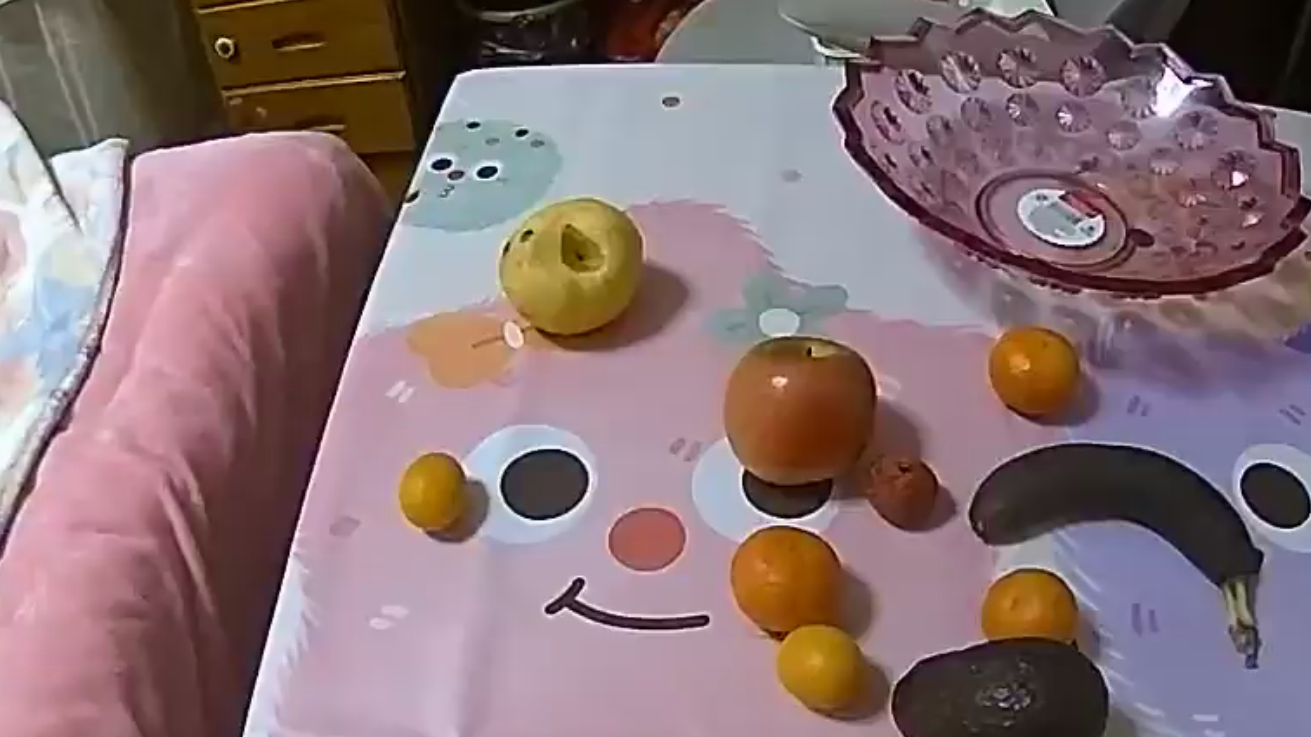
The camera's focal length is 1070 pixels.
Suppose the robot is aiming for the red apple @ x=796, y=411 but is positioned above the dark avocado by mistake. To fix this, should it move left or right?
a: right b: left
b
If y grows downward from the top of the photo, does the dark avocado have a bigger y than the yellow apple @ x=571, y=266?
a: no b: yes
b
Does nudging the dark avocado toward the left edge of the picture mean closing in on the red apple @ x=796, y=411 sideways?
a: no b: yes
b
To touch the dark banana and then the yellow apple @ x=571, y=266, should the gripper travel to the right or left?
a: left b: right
a
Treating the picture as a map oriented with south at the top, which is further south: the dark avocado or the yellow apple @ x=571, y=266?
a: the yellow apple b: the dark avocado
a
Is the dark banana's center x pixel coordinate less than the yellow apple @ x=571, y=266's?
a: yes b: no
b
